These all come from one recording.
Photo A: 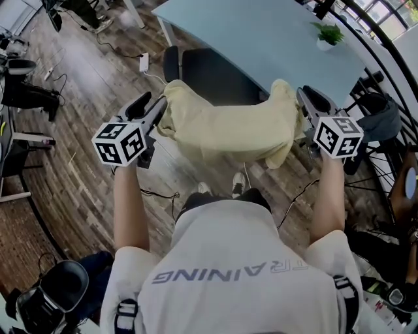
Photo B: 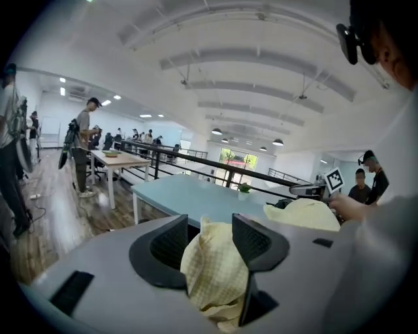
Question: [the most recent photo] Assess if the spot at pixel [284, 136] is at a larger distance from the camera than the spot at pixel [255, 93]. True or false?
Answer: True

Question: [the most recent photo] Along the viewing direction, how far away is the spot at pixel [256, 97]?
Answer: 3.22 m

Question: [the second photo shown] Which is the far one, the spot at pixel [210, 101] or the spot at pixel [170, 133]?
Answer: The spot at pixel [170, 133]

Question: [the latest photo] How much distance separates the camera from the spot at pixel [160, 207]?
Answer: 0.59 m

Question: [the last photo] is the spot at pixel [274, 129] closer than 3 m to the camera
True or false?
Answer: False

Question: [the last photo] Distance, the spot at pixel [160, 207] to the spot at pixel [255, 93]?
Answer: 4.40 m

